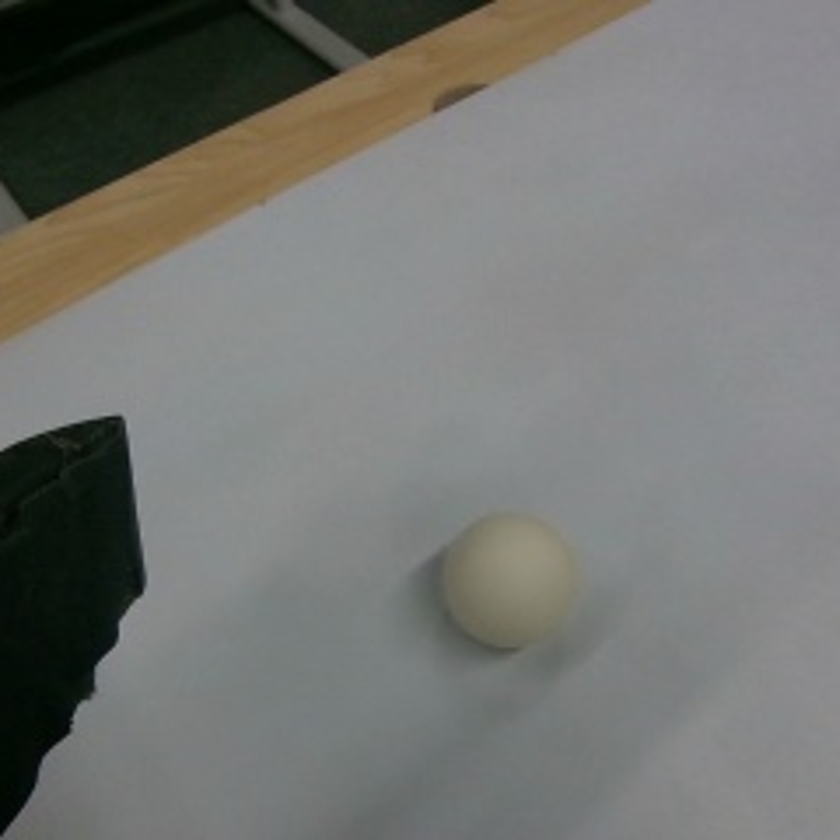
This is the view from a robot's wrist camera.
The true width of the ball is 4cm.
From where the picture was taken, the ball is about 21cm away.
